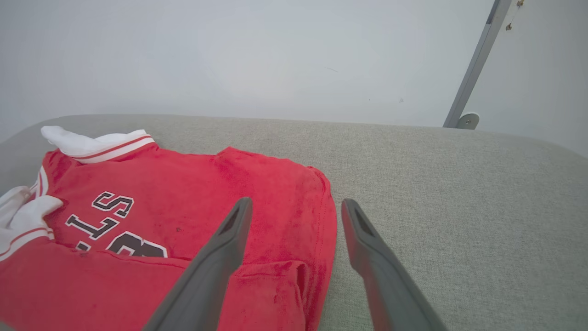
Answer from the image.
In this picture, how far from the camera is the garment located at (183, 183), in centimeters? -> 27.4 cm
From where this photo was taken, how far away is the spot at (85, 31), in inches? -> 19.5 in
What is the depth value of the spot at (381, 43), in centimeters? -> 42.4 cm
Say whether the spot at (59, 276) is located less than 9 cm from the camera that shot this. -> No
